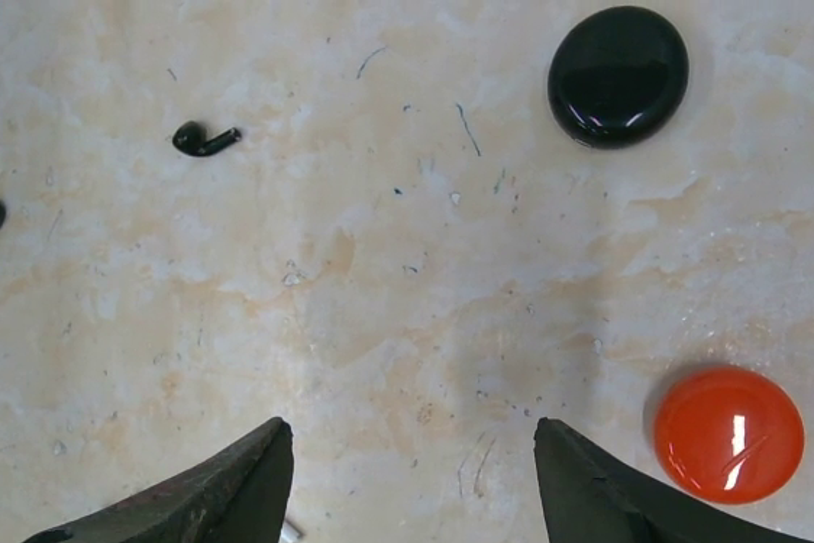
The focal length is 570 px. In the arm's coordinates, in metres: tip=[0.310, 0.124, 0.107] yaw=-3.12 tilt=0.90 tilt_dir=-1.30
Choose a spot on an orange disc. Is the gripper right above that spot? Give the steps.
Orange disc: at (729, 430)
Where the gripper would land: (485, 399)
Gap right in the picture ≈ 0.089 m
Gap up in the picture ≈ -0.006 m
Picture right, in the arm's axes = (cos(yaw), sin(yaw)) = (cos(-3.12), sin(-3.12)) = (-1.000, -0.022)
Picture up, in the arm's axes = (-sin(yaw), cos(yaw)) = (0.022, -1.000)
Move = gap right * picture right + gap up * picture up = 0.089 * (-1.000, -0.022) + (-0.006) * (0.022, -1.000) = (-0.089, 0.004) m
New position = tip + move = (0.310, 0.124) + (-0.089, 0.004) = (0.221, 0.128) m
Distance to move = sqrt((-0.089)^2 + 0.004^2) = 0.089 m
Lined up (within 0.02 m)? 0.089 >= 0.02, so no
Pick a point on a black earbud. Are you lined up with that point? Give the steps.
Black earbud: at (191, 141)
Where the gripper would land: (485, 399)
Gap right in the picture ≈ -0.138 m
Gap up in the picture ≈ 0.117 m
Picture right, in the arm's axes = (cos(yaw), sin(yaw)) = (cos(-3.12), sin(-3.12)) = (-1.000, -0.022)
Picture up, in the arm's axes = (-sin(yaw), cos(yaw)) = (0.022, -1.000)
Move = gap right * picture right + gap up * picture up = -0.138 * (-1.000, -0.022) + 0.117 * (0.022, -1.000) = (0.141, -0.114) m
New position = tip + move = (0.310, 0.124) + (0.141, -0.114) = (0.451, 0.010) m
Distance to move = sqrt(0.141^2 + (-0.114)^2) = 0.181 m
Lined up (within 0.02 m)? 0.181 >= 0.02, so no
